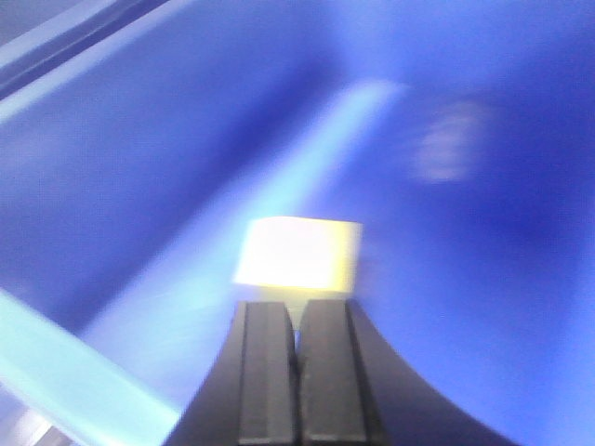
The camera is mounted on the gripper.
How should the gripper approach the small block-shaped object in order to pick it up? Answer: The gripper should open its fingers, straddle the object and close gently on its opposite sides.
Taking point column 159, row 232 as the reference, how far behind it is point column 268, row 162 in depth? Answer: 65 millimetres.
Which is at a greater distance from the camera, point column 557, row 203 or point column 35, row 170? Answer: Point column 557, row 203.
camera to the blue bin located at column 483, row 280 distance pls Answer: 346 millimetres.
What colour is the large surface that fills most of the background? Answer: The large background surface is blue.
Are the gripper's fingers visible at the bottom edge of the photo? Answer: Yes, they are visible.
